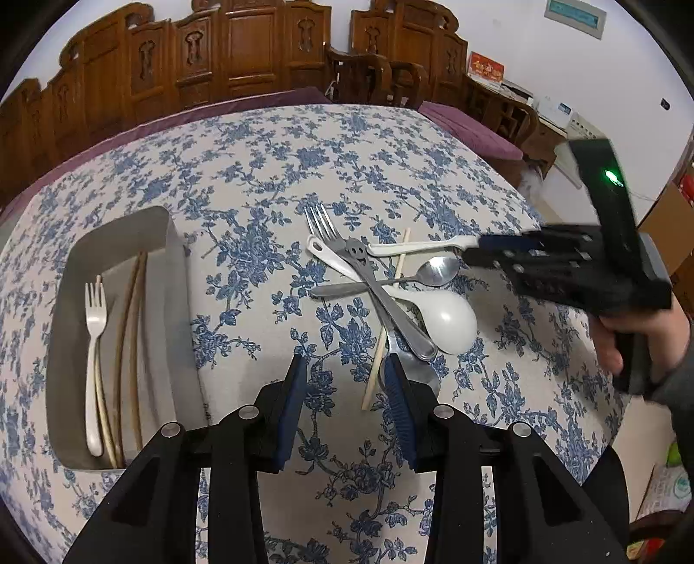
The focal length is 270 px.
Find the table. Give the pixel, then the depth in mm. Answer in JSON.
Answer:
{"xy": [260, 174], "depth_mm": 311}

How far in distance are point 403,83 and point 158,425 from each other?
3.390ft

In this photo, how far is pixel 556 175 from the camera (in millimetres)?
1195

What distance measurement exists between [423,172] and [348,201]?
0.16 meters

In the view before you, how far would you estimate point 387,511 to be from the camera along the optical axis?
0.437 feet

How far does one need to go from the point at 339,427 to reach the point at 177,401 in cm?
10.5

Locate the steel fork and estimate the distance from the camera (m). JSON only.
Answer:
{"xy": [369, 282], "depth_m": 0.230}

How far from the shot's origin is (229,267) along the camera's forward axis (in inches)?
8.80

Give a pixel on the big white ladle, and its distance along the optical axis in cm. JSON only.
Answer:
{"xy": [447, 321], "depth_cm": 20.3}

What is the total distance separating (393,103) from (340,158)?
0.58m

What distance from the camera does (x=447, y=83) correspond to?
1.05 metres

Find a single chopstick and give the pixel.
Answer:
(379,353)

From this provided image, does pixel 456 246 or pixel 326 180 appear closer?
pixel 456 246

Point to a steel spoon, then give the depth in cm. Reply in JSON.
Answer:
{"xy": [430, 273], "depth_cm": 23.9}

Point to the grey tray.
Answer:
(65, 313)

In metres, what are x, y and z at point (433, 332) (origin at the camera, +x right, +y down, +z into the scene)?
(0.069, 0.029, 0.202)

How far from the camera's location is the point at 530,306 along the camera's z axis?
248 mm

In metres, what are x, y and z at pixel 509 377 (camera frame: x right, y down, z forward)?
(0.145, 0.074, 0.199)

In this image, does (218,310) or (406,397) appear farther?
(218,310)

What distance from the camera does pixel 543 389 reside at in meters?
0.19

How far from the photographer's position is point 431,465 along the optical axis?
0.210 ft

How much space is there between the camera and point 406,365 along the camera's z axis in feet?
0.64
